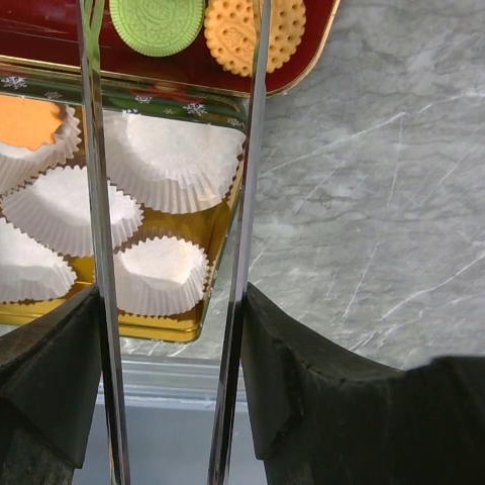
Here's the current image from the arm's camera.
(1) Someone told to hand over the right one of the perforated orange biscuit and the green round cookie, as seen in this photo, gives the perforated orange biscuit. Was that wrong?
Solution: no
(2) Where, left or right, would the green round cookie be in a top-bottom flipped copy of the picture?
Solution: left
